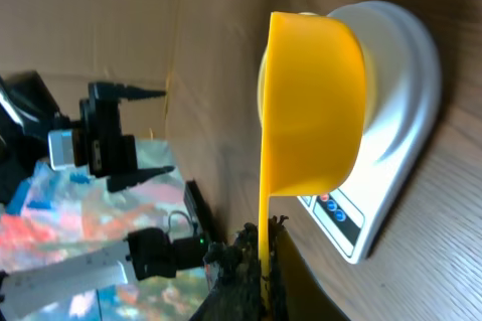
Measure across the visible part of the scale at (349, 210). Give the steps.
Physical size ≈ 22.7 cm
Edge pixels: (351, 263), (392, 4)
Size in pixels = √((392 − 351)² + (263 − 4)²) = 262 px
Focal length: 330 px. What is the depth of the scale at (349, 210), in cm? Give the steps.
Depth = focal length × physical size / size in pixels = 330 × 22.7 / 262 = 28.6 cm
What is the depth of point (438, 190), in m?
0.243
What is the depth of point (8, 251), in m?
1.129
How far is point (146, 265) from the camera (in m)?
0.572
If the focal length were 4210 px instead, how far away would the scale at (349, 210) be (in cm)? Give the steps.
Depth = focal length × physical size / size in pixels = 4210 × 22.7 / 262 = 364.8 cm
